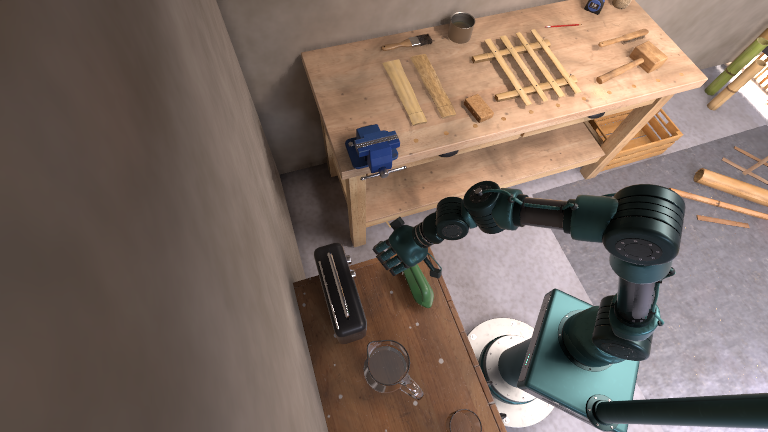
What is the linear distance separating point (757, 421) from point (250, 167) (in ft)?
3.551

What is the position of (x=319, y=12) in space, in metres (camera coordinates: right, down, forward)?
(-0.247, -0.778, 1.502)

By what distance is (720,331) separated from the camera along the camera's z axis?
1.996m

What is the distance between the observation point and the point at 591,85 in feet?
5.271

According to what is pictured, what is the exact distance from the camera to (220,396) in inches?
12.55

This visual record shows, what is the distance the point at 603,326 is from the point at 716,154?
2.304m

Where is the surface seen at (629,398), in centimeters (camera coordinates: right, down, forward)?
(68.1, 50.7, 109.0)

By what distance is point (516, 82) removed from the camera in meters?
1.558

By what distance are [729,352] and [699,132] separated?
1.432 m

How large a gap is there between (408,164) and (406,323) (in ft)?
2.191

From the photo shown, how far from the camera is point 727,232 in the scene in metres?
2.257

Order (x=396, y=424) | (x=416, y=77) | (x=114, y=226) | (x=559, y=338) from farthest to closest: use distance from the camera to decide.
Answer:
(x=416, y=77) > (x=559, y=338) > (x=396, y=424) > (x=114, y=226)

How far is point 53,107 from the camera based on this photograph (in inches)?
7.80

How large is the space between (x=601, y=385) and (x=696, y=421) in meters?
0.372

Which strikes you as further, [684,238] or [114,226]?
[684,238]

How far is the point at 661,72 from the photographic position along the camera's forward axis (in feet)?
5.438

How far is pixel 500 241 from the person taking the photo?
2.176m

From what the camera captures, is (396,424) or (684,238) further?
(684,238)

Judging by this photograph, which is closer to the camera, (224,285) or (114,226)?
(114,226)

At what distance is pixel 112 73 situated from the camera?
0.932 ft

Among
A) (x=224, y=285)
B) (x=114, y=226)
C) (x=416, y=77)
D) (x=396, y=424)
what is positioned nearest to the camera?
(x=114, y=226)

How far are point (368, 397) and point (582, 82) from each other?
1.454 m

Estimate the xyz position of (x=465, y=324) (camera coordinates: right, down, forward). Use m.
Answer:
(0.407, 0.542, 1.962)
